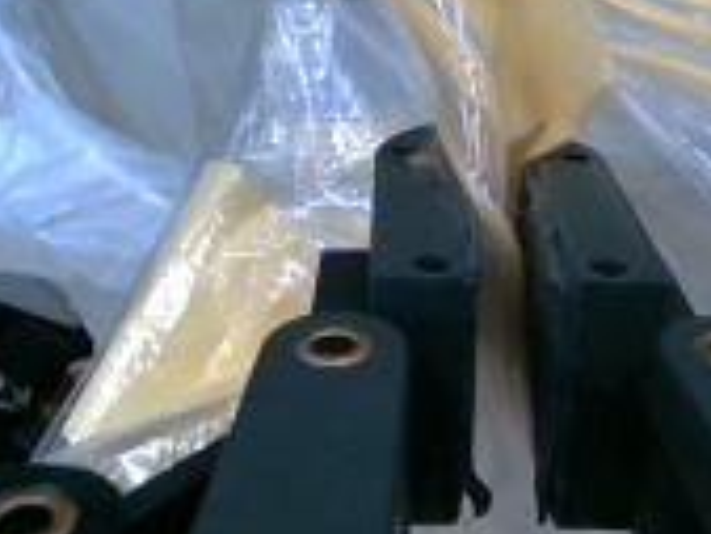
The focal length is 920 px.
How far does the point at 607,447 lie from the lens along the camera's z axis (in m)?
0.082

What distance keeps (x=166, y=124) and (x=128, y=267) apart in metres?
0.124

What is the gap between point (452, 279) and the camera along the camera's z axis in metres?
0.079

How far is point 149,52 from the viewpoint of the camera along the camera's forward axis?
269 millimetres

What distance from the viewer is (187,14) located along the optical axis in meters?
0.275

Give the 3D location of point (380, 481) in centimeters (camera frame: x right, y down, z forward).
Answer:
(0.2, 1.4, 6.0)

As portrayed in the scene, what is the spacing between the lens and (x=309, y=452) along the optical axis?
62 millimetres

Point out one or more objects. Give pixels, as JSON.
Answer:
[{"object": "clear plastic bag", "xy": [692, 69]}]

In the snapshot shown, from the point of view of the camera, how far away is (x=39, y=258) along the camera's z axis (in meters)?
0.173

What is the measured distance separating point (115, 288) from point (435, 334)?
0.324 ft

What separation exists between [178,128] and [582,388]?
22.2 cm

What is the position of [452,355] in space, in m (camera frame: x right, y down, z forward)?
(0.009, 0.008, 0.081)

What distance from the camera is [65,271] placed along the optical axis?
6.75 inches

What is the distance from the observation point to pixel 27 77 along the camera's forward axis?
19.6 cm
